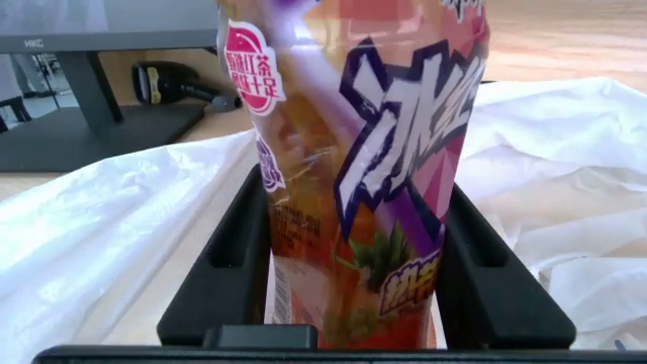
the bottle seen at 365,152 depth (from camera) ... 6.5 cm
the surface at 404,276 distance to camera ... 8.2 cm
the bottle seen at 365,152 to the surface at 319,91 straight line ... 1.5 cm
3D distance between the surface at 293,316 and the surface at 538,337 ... 6.2 cm
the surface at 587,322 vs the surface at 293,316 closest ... the surface at 293,316
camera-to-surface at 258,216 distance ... 9.7 cm
